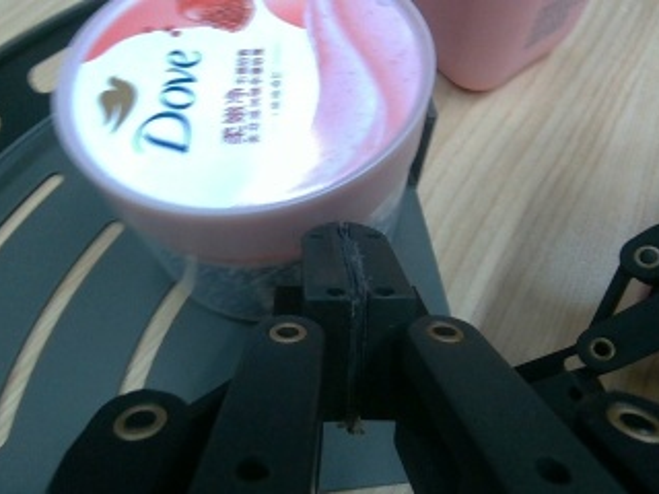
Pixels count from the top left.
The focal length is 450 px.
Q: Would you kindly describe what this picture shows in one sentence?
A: A closed black robotic gripper is in front of a round pink and white Dove tub resting on a dark grey slotted surface, with a light wood-grain surface and part of a pink object behind it.
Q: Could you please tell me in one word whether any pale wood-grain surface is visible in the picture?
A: Yes
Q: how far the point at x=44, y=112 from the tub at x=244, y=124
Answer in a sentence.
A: It's about 15 centimeters.
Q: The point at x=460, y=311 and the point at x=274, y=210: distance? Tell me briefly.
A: Best guess: 9 centimeters.
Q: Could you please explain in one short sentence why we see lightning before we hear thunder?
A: Light travels much faster than sound.
